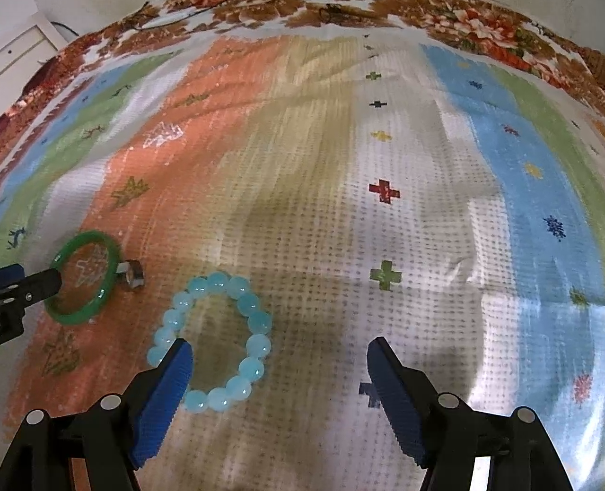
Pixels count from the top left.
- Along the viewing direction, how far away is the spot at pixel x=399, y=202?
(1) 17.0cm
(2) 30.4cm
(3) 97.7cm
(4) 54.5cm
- (1)
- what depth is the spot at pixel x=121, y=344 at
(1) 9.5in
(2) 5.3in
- (2)
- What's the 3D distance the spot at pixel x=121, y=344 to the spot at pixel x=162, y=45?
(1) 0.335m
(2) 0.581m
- (2)
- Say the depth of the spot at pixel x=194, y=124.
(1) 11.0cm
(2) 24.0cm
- (2)
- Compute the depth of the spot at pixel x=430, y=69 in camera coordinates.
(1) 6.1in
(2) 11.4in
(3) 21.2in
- (2)
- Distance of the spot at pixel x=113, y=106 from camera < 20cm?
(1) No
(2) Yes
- (1)
